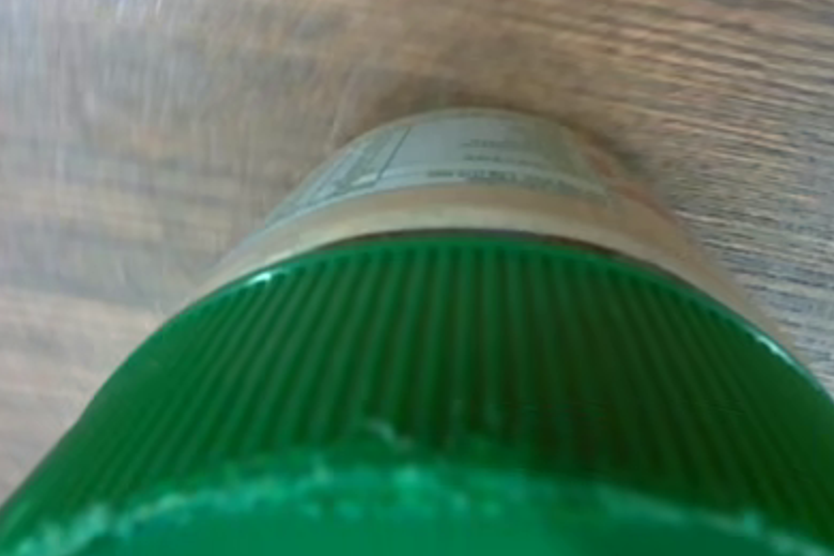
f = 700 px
> Can you tell me the distance from the gripper's fingers to the green-lidded jar?
2 inches.
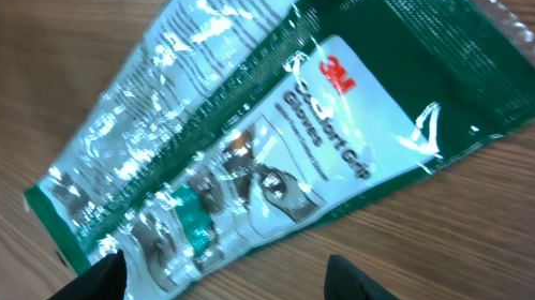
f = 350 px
> Can you tell me the distance from the gripper's fingers to the packet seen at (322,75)?
3 inches.
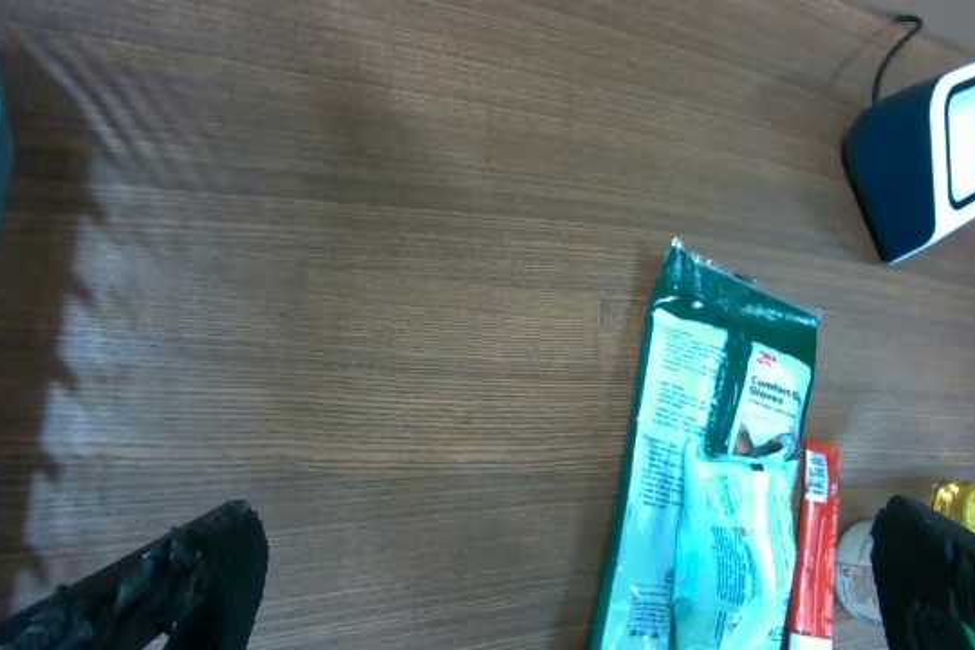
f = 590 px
> Can you tell me the distance from the gripper's fingers to the teal foil pouch seen at (732,340)?
12 inches.
